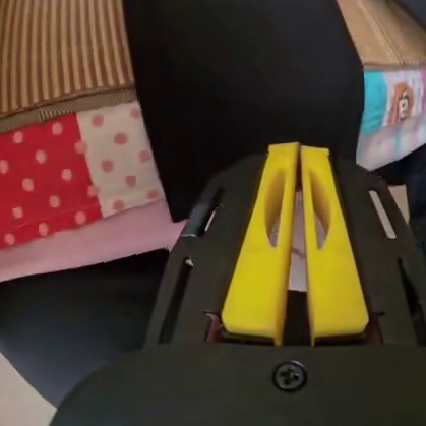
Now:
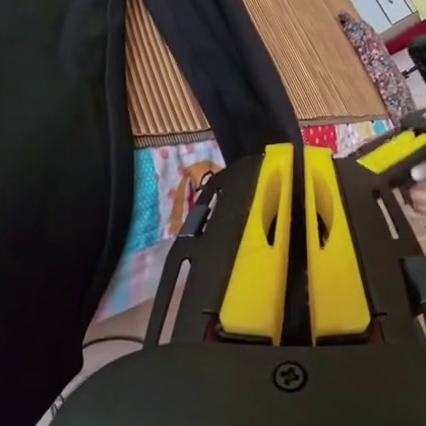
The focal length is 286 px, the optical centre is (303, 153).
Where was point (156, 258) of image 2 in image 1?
[376, 138]
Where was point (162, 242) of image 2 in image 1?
[380, 128]
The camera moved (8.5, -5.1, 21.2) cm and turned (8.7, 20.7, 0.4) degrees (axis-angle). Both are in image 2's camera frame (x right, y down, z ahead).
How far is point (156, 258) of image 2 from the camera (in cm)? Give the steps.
In image 1: (376, 138)
Lens distortion: too large to triangulate
Estimated depth: about 22.9 cm
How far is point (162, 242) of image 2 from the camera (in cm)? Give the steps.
In image 1: (380, 128)
Lens distortion: too large to triangulate
Estimated depth: about 23.1 cm
